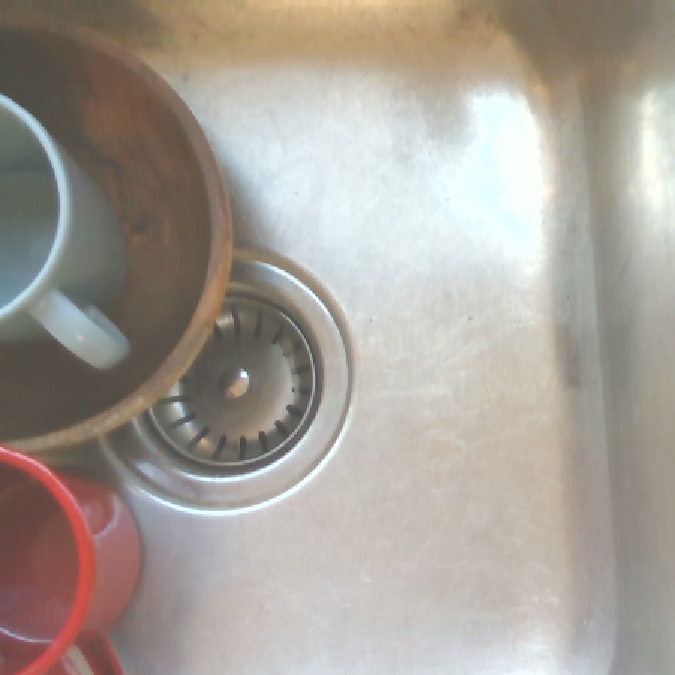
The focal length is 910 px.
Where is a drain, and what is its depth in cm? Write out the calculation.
Pixel: (242, 404)
Edges: (198, 461), (294, 324)
Apparent span = √((294 - 198)² + (461 - 324)²) = 167 px
Real span ≈ 7.6 cm
Depth = focal length × real span / apparent span = 910 × 7.6 / 167 = 41.4 cm
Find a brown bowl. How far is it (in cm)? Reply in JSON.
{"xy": [141, 173], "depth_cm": 39.7}
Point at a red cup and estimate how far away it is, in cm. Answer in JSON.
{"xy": [54, 540], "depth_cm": 38.6}
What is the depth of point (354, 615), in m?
0.406
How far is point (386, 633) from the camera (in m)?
0.406
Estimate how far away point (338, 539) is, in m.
0.409
